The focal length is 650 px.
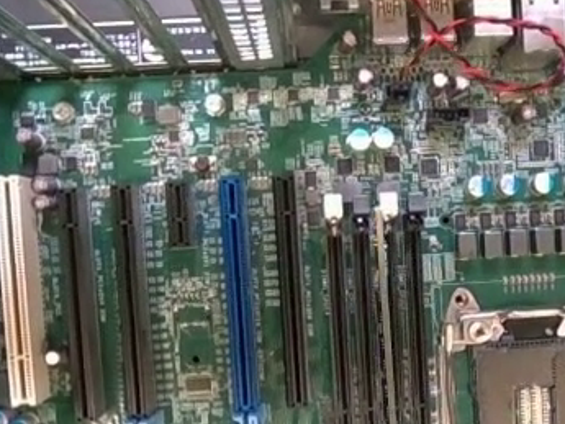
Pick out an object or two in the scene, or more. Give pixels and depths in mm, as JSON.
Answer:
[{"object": "CPU socket", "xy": [534, 401], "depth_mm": 250}, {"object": "ram", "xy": [392, 362], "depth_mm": 253}]

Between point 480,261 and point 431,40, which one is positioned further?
point 480,261

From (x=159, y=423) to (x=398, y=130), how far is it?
0.498 ft

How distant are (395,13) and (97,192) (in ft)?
0.44

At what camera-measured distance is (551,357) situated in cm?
25.0

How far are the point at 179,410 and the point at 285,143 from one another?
0.12m

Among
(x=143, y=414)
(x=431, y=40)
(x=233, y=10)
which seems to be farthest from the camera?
(x=143, y=414)

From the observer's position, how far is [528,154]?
0.843 feet

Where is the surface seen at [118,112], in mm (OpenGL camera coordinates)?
(-64, 39, -265)

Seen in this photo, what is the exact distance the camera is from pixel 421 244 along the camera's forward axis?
0.824ft

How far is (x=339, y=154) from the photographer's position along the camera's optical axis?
0.854ft

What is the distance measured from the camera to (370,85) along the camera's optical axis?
260 millimetres

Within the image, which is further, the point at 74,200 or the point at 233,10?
the point at 74,200

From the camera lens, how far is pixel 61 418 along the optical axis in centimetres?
26.0

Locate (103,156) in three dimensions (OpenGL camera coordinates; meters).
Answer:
(-0.070, 0.021, -0.264)

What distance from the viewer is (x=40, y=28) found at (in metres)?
0.21

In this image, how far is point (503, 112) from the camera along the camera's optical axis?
258 mm
